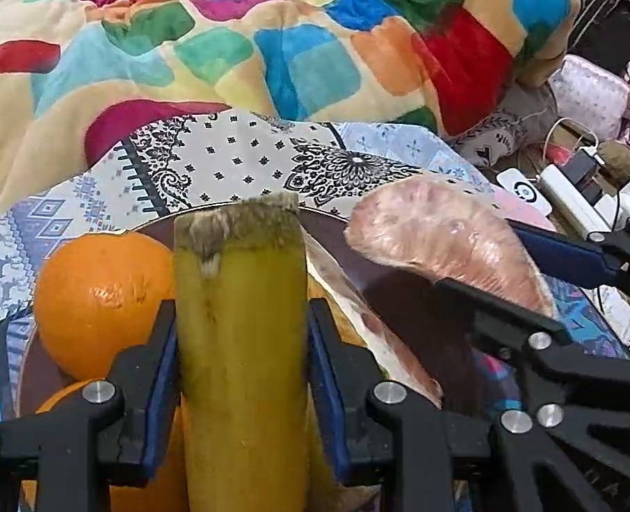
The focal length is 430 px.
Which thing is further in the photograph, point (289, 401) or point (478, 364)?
point (478, 364)

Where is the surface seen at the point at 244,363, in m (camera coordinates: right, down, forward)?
(-0.015, 0.024, 0.092)

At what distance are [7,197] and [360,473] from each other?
1.085 ft

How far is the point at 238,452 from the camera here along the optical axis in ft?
0.313

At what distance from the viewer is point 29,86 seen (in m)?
0.328

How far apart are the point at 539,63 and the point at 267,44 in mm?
462

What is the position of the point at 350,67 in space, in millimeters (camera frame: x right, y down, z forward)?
(45, -209, 448)

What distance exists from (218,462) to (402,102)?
436 millimetres

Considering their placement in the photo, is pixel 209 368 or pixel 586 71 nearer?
pixel 209 368

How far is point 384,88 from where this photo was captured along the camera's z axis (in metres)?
0.446

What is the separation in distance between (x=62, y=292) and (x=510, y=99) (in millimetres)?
652

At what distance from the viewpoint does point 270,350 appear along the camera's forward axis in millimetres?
94

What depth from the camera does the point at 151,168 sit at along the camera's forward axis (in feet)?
0.916

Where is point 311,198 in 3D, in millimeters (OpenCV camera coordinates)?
(-2, -37, 275)

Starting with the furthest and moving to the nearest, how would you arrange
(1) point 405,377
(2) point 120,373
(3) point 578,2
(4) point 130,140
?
(3) point 578,2 > (4) point 130,140 > (1) point 405,377 > (2) point 120,373

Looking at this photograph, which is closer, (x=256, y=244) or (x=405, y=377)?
(x=256, y=244)

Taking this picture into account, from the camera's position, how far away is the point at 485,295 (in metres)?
0.136

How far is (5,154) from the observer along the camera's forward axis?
0.959 ft

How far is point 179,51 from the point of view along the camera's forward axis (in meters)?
0.409

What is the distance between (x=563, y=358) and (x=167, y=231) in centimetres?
18.1

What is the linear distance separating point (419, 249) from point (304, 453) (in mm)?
84

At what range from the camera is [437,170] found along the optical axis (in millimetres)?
469

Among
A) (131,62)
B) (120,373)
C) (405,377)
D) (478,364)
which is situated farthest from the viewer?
(131,62)
